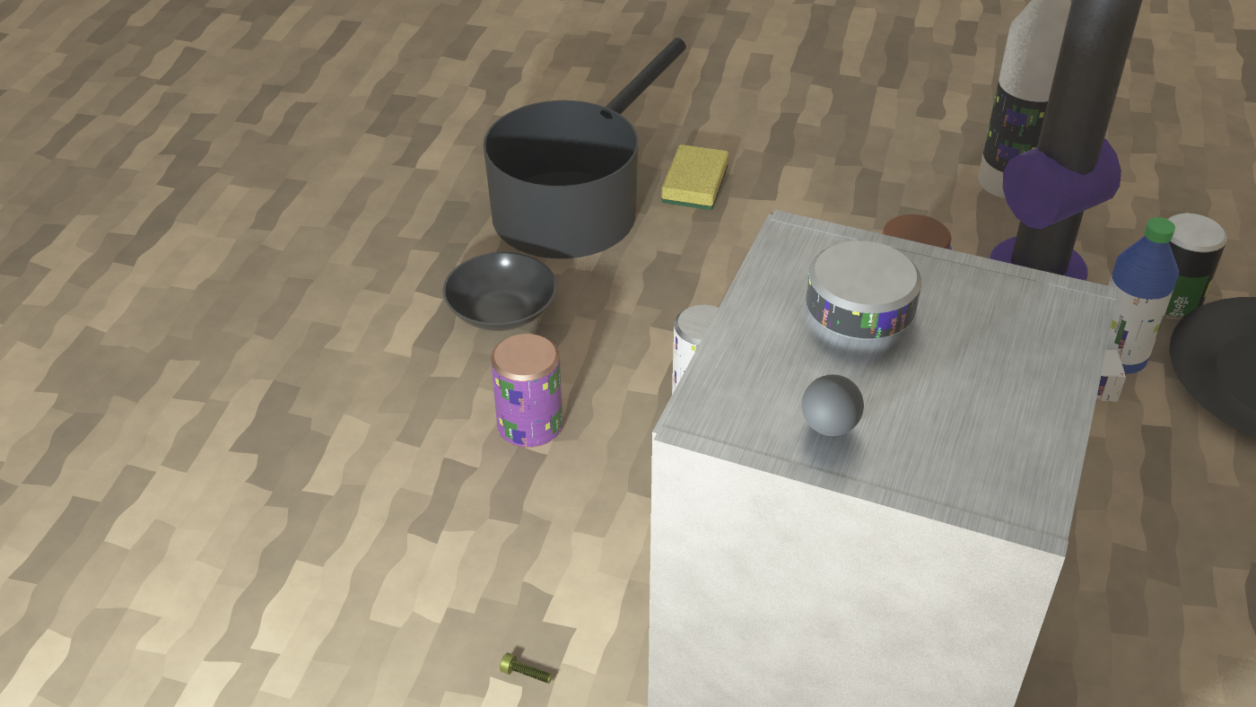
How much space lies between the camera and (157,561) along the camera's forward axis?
1.379 meters

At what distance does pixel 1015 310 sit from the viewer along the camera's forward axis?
104.3 centimetres

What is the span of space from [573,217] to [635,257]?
4.04 inches

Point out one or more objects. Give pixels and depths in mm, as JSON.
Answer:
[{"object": "sponge", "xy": [694, 177], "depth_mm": 1832}, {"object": "can", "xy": [863, 290], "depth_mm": 1007}]

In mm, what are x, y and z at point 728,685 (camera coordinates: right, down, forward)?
(82, 272, 1101)

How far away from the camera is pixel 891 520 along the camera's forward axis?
0.903 m

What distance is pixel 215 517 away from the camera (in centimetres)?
142.2

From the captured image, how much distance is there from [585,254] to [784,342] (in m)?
0.757

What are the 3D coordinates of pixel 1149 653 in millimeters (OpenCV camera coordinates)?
(501, 288, 1294)

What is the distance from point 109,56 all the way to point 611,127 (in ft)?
2.849

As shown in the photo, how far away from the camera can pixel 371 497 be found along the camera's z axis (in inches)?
56.76

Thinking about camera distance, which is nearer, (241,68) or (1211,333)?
(1211,333)

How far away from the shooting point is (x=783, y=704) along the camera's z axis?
42.84 inches

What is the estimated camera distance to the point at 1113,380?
60.05 inches

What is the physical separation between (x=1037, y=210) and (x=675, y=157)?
51.6 centimetres

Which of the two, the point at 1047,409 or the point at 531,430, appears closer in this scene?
the point at 1047,409

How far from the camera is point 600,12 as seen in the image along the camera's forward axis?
2221 millimetres
